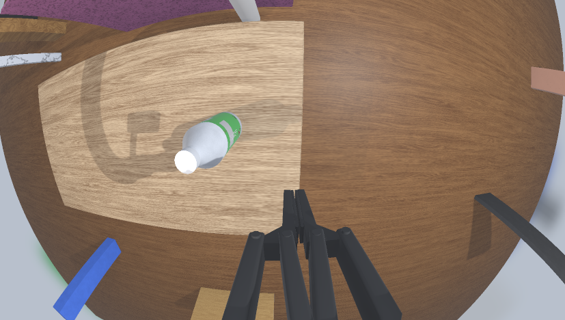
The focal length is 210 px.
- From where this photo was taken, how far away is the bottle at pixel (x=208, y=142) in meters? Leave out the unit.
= 0.261
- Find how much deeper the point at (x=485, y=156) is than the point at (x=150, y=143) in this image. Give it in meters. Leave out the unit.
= 0.697
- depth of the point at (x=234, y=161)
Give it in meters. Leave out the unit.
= 0.445
